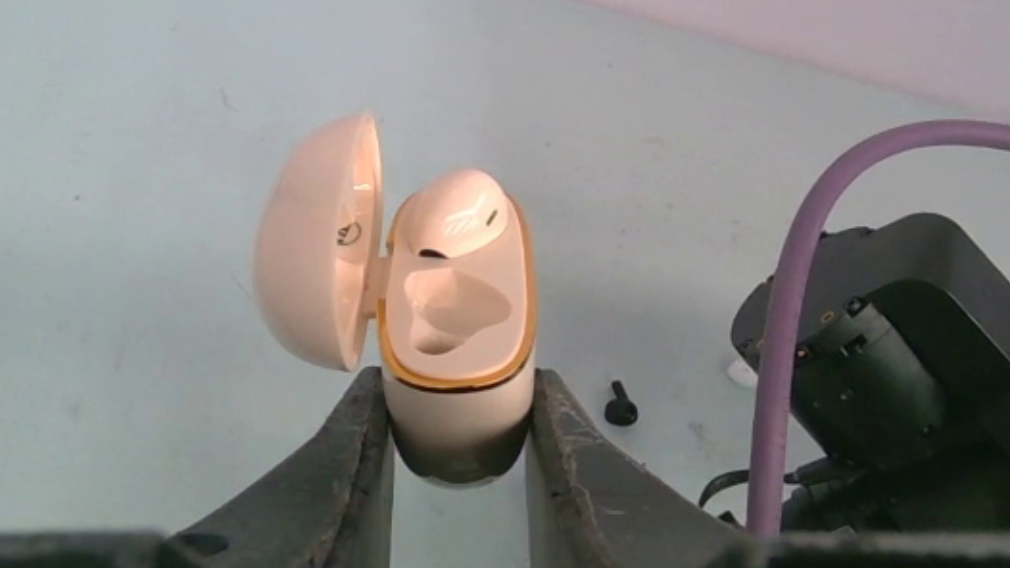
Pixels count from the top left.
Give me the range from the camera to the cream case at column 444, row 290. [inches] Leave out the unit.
4.8
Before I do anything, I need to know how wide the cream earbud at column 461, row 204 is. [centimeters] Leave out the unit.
1.7
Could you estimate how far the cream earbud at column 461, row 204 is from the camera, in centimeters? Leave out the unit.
12.6
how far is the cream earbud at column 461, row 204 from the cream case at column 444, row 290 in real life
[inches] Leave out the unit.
0.6
